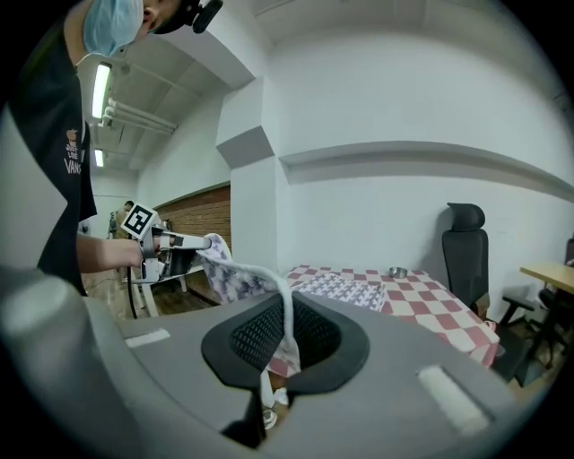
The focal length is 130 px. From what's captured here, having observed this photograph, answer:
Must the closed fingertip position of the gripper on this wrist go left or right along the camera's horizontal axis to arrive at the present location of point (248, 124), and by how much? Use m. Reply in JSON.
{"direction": "left", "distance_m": 0.245}

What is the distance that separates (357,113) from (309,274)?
3.259ft

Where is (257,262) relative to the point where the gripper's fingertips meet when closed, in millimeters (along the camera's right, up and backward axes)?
(-208, -194, -779)

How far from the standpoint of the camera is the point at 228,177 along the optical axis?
42.50 inches

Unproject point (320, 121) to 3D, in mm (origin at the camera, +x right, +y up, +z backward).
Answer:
(193, 650, -705)

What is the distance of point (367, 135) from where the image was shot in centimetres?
60.5

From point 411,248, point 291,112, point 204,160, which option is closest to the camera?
point 411,248

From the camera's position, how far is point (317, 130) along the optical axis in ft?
2.353

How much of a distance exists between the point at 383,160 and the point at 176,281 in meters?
3.196

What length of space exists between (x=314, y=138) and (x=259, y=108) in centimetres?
39.5

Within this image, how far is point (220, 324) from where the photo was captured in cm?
5.6

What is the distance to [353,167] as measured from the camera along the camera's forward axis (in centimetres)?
78.5

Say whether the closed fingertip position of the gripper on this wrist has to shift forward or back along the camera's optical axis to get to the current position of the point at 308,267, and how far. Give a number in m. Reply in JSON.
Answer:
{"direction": "forward", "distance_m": 0.737}

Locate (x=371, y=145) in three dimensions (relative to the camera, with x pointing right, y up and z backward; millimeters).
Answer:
(468, 458, -631)

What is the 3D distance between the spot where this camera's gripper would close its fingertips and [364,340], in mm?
74

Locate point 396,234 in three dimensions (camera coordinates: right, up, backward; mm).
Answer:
(651, -51, -691)

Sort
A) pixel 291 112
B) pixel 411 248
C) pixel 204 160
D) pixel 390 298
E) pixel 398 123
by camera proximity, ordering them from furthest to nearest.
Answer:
pixel 204 160, pixel 291 112, pixel 411 248, pixel 398 123, pixel 390 298

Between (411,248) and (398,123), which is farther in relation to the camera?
(411,248)

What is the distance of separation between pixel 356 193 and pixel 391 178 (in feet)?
0.800

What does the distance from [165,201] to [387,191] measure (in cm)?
282.8

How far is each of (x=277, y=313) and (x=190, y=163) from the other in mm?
1952

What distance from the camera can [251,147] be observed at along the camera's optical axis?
79.4 cm

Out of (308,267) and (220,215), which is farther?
(220,215)

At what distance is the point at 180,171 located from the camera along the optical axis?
1482 millimetres

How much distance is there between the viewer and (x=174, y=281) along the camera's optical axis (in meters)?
1.905

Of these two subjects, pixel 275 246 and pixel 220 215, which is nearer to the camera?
pixel 275 246

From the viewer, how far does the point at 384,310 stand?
354 mm
